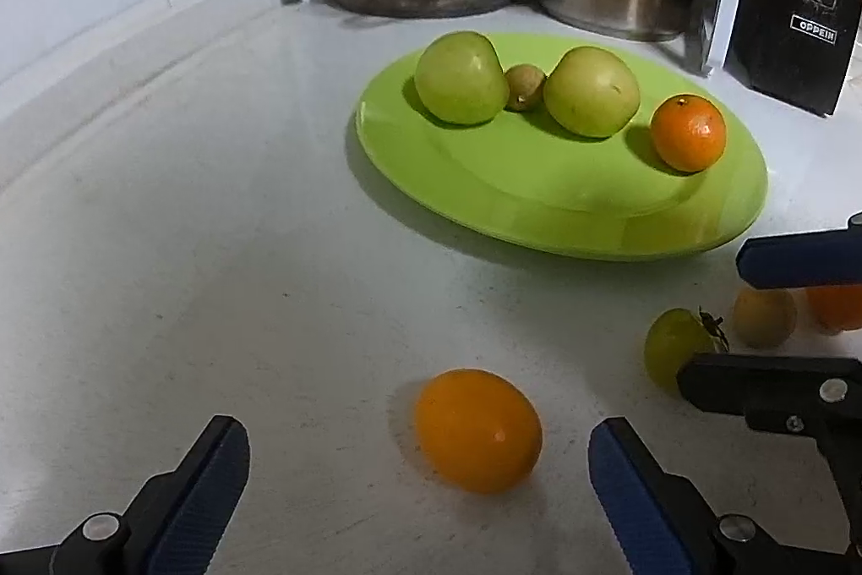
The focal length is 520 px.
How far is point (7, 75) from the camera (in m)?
0.25
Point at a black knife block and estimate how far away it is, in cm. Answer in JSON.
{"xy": [793, 44], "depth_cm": 29.3}
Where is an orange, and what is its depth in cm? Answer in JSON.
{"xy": [477, 429], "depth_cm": 13.0}
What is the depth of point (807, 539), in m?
0.12
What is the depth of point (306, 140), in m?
0.27
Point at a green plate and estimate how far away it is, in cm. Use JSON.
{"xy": [515, 177], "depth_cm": 23.7}
